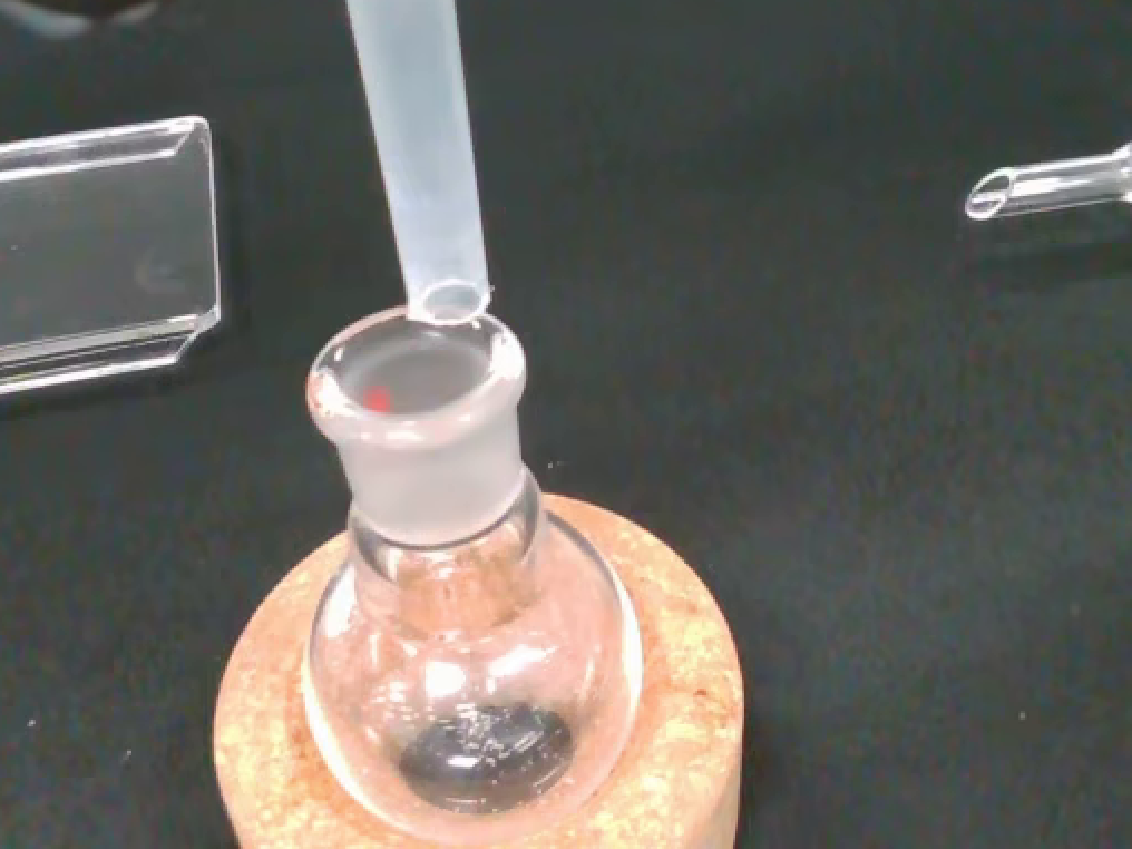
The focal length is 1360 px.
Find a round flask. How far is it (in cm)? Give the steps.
Location: (475, 642)
Opposite edges: (335, 575), (618, 581)
Size in pixels = √((618 − 335)² + (581 − 575)²) = 283 px
Physical size ≈ 4.1 cm
Distance from the camera = focal length × physical size / size in pixels = 1360 × 4.1 / 283 = 19.7 cm
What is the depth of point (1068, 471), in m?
0.272
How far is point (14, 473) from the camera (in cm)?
28.7
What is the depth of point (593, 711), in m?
0.190
